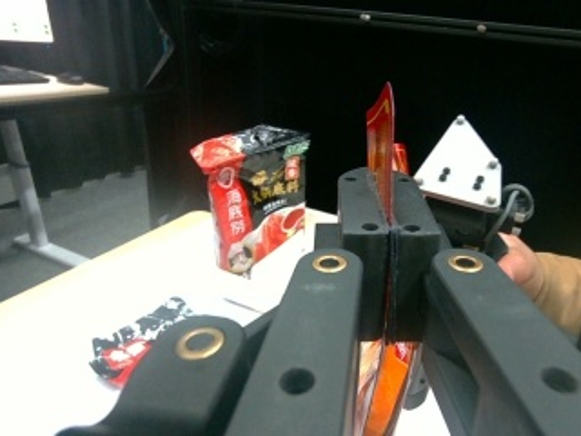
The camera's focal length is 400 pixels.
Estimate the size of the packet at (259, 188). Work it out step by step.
Physical size ~ 15.5 cm
Opposite edges: (246, 130), (274, 247)
Size in the image = sqrt((274 - 246)**2 + (247 - 130)**2) = 120 px
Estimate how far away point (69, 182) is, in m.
2.181
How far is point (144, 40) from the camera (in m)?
2.309
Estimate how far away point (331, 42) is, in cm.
118.4
